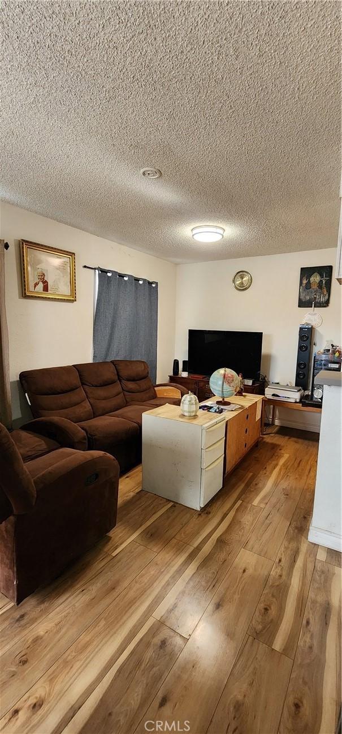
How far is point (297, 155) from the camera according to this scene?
5.82 ft

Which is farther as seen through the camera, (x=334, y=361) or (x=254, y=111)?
(x=334, y=361)

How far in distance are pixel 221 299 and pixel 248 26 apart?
369cm

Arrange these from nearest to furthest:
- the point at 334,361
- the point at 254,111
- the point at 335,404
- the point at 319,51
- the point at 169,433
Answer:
the point at 319,51 → the point at 254,111 → the point at 335,404 → the point at 169,433 → the point at 334,361

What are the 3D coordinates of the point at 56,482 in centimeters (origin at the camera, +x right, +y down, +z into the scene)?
(-57, 58, 150)

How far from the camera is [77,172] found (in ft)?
6.78

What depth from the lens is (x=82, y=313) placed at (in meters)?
3.53

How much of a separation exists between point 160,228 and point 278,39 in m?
2.19

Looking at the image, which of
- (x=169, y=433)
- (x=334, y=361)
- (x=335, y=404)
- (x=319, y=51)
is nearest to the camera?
(x=319, y=51)

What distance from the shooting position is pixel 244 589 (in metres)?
1.58

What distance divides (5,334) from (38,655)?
2.22m

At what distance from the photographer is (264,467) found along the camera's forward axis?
2.99 metres

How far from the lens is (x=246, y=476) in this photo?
280 centimetres

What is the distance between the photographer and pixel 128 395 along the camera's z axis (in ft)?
12.0

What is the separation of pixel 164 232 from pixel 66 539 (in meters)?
2.98

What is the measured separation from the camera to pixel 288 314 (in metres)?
4.14

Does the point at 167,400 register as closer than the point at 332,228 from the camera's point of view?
No

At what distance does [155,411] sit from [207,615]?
1320 millimetres

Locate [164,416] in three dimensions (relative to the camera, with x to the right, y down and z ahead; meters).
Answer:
(-0.05, 0.38, 2.30)

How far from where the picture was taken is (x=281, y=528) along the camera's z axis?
2068 mm

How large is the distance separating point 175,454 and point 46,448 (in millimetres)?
938

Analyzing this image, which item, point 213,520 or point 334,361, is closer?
point 213,520

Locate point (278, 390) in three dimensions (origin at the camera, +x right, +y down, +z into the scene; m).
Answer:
(1.36, 0.30, 3.81)
